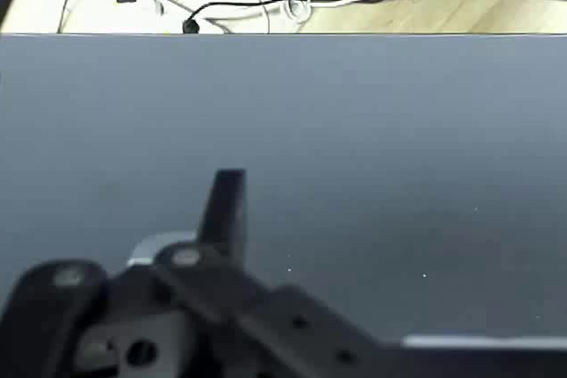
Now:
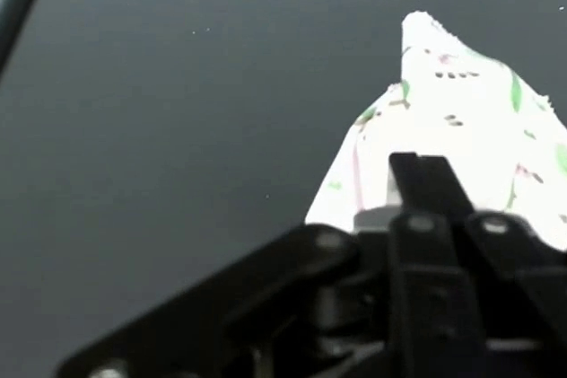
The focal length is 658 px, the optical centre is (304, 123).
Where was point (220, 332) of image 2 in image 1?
on the gripper
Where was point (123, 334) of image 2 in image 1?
on the gripper
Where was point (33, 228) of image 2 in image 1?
out of view
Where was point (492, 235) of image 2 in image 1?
on the gripper
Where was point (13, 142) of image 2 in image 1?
out of view
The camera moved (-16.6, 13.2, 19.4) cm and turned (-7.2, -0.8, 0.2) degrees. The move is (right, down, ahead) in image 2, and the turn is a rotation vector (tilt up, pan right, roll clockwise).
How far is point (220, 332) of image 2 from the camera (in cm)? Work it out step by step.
Same point in image 1: it moves with the camera, so can't triangulate
Depth ≈ 9.5 cm
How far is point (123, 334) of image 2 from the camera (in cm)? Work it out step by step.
Same point in image 1: it moves with the camera, so can't triangulate
Depth ≈ 9.5 cm
